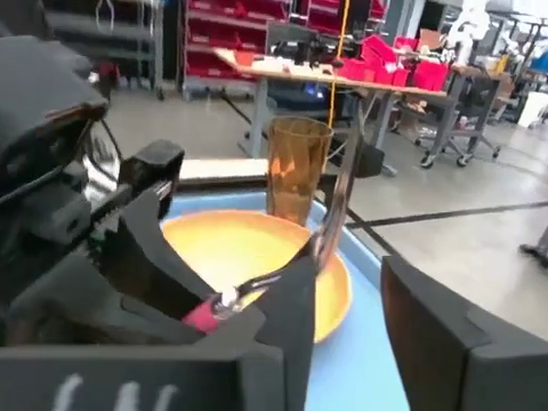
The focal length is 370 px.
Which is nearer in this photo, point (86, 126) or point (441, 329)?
point (441, 329)

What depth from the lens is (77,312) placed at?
0.133 m

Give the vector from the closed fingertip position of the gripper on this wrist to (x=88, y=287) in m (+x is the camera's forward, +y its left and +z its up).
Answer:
(0.033, 0.088, -0.011)

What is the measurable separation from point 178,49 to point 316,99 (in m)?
1.586

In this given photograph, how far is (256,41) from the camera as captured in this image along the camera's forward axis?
3971mm

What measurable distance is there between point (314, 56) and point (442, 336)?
2815 millimetres

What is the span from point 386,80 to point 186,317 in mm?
2757

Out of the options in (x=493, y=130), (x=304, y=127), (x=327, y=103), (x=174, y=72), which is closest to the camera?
(x=304, y=127)

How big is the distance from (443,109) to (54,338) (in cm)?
361.6

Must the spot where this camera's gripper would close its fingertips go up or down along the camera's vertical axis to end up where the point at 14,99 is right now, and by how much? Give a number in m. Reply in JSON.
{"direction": "up", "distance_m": 0.051}

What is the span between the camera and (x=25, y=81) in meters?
0.127

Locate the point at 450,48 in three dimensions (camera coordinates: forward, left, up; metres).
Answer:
(3.080, -1.537, 1.371)

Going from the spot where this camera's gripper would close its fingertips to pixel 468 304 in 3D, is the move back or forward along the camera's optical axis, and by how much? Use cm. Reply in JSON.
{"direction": "back", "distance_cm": 3.8}

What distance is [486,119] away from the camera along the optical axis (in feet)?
11.301

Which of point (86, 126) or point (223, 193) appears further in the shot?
point (223, 193)

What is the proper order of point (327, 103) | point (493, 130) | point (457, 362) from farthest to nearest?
1. point (493, 130)
2. point (327, 103)
3. point (457, 362)

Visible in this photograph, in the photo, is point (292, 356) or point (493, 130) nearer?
point (292, 356)

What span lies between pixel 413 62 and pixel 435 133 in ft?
4.430

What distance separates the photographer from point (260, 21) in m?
3.887

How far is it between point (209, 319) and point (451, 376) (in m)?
0.112

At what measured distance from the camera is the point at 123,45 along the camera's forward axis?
3.724 meters

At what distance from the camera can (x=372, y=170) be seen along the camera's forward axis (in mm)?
3041

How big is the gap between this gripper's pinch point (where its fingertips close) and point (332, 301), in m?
0.302

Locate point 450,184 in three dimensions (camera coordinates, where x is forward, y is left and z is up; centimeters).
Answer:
(316.9, -157.9, 19.0)

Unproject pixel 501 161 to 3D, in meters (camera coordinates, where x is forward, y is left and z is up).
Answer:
(3.990, -2.610, 0.506)

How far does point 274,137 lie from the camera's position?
493mm

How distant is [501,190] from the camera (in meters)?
3.235
